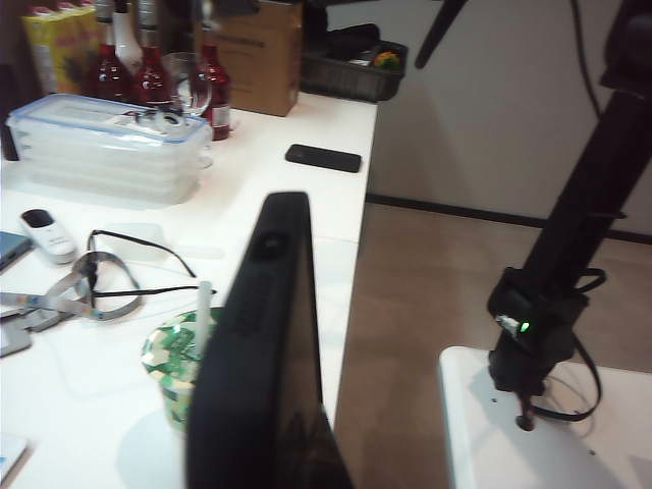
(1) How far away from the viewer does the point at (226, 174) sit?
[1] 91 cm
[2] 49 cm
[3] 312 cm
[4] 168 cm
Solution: [1] 91 cm
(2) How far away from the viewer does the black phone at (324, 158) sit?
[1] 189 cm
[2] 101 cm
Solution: [2] 101 cm
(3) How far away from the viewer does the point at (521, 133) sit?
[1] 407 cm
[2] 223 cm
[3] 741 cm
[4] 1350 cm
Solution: [2] 223 cm
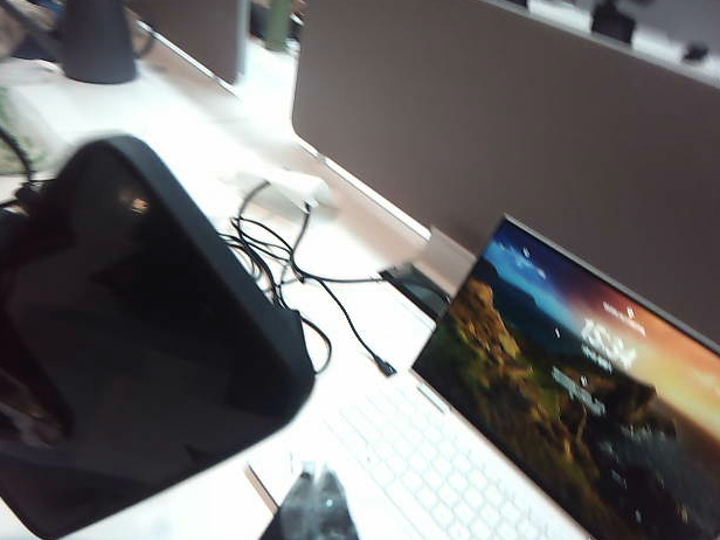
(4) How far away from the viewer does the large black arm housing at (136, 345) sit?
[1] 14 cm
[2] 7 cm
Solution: [1] 14 cm
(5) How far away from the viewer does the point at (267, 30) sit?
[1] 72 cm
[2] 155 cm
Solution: [2] 155 cm
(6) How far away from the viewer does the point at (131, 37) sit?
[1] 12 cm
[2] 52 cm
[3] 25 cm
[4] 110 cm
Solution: [4] 110 cm
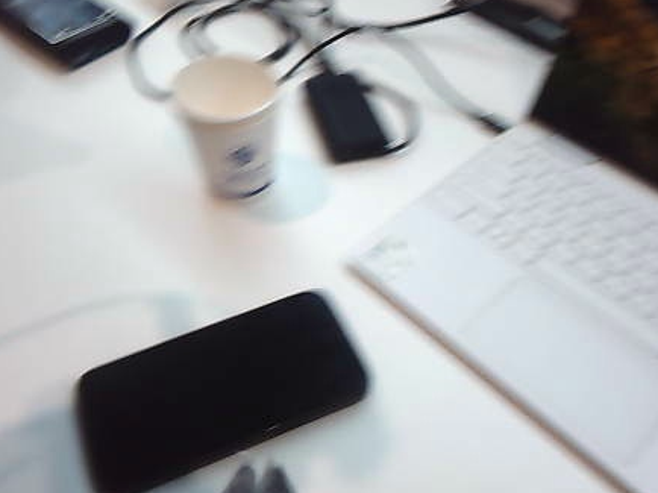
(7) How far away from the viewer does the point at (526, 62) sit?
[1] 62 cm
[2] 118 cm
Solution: [1] 62 cm
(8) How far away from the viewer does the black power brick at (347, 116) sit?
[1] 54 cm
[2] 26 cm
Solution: [1] 54 cm
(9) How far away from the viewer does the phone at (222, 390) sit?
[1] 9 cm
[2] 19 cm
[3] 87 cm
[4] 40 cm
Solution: [4] 40 cm
